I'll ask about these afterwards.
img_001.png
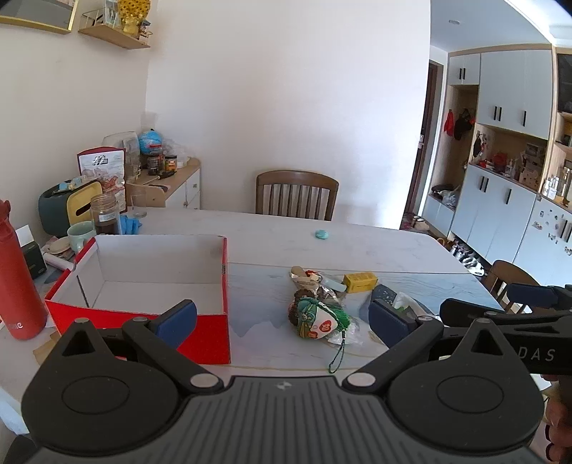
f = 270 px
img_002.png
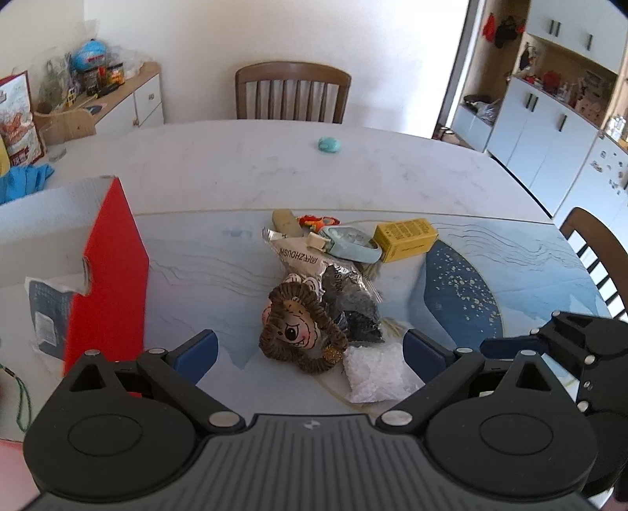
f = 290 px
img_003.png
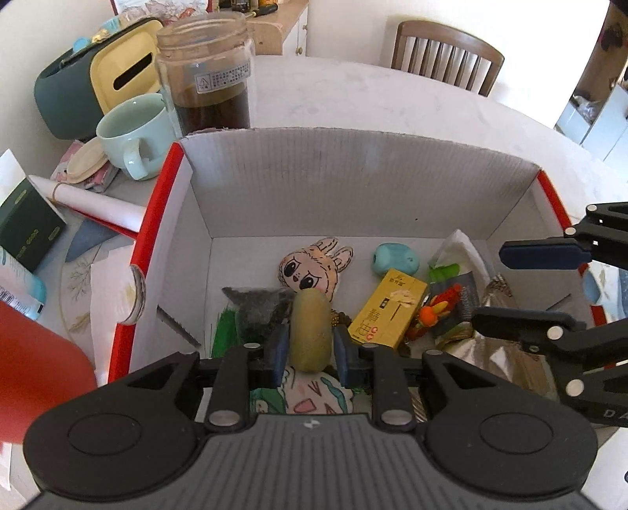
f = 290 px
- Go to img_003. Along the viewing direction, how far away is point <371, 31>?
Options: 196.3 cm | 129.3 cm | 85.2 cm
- 85.2 cm
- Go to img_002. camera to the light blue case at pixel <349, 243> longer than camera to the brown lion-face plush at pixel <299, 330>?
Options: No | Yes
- Yes
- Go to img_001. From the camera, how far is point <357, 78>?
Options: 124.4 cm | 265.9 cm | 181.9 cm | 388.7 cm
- 124.4 cm
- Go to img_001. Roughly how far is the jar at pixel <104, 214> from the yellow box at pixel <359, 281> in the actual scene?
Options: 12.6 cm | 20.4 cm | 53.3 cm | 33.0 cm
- 53.3 cm
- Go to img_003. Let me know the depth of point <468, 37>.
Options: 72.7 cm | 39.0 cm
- 72.7 cm
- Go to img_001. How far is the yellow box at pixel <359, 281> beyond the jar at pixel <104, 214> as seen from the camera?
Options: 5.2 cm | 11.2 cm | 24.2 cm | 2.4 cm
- 11.2 cm
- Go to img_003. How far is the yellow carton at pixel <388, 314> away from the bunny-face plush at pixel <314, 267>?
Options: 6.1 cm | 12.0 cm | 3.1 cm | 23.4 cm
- 6.1 cm
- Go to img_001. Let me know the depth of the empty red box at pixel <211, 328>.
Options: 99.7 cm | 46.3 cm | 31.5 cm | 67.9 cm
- 31.5 cm
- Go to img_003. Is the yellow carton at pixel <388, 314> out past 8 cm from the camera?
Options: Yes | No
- Yes
